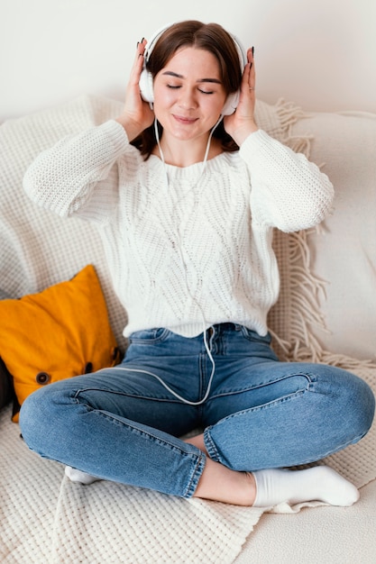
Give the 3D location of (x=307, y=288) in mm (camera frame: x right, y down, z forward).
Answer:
(308, 17, 1545)

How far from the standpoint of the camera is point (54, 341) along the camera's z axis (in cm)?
141

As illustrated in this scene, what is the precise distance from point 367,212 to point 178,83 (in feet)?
1.95

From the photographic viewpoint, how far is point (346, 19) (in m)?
1.62

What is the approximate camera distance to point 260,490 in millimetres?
1138

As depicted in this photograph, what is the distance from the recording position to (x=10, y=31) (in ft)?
5.21

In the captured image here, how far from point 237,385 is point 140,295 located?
1.00 feet

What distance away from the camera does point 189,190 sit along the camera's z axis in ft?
4.52

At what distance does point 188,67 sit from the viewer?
4.04 ft

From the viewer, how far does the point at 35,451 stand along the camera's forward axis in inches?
45.2

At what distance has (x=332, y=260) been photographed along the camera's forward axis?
154 cm

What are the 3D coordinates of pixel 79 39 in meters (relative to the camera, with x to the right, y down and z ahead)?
(-0.29, -0.65, 1.62)

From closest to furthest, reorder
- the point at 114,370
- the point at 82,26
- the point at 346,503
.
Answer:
the point at 346,503
the point at 114,370
the point at 82,26

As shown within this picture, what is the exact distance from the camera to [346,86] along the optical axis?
66.9 inches

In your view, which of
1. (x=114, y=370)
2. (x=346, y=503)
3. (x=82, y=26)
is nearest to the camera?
(x=346, y=503)

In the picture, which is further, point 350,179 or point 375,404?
point 350,179

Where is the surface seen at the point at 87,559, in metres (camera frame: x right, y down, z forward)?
(-0.17, 0.47, 1.01)

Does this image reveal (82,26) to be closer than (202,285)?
No

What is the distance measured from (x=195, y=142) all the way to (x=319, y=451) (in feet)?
2.39

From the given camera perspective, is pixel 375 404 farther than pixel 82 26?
No

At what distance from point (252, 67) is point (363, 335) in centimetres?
72

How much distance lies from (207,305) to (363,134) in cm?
63

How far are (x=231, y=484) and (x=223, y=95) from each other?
80 cm
